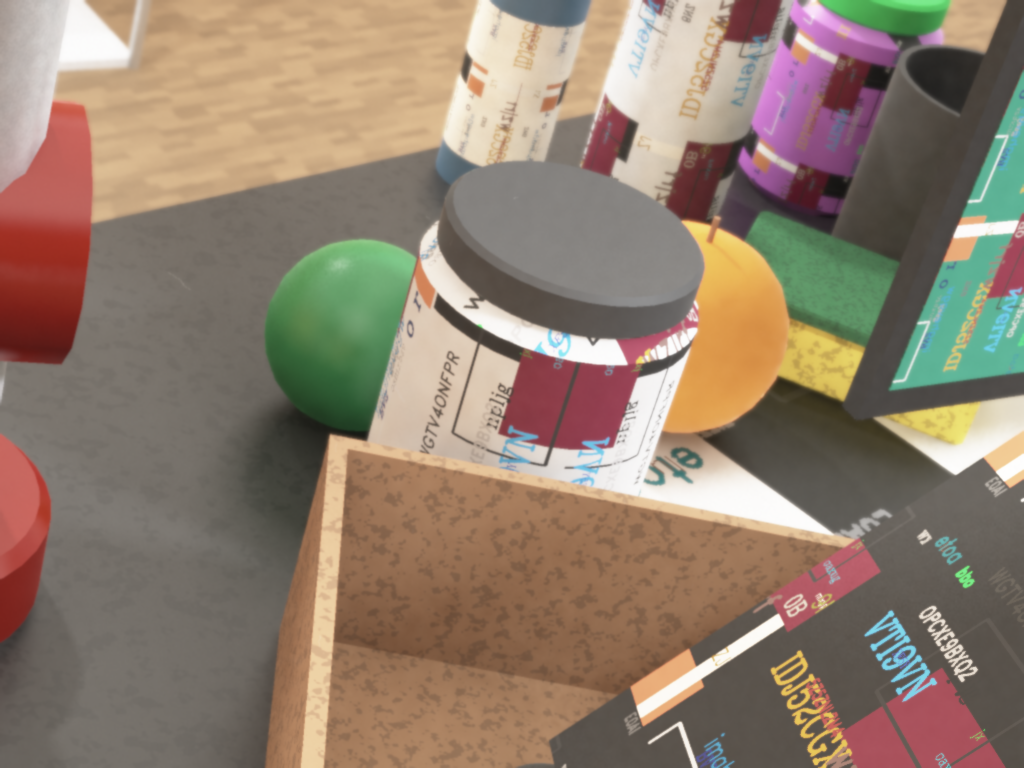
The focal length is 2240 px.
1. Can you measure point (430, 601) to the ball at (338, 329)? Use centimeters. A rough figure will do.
11
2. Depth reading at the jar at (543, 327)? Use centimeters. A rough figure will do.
65
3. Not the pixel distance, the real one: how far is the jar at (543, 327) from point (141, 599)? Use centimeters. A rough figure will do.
15
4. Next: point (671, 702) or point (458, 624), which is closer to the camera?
point (671, 702)
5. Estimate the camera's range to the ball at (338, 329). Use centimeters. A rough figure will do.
75
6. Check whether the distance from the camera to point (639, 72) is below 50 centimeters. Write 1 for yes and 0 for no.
0
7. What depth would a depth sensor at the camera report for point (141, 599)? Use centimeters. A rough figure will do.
69
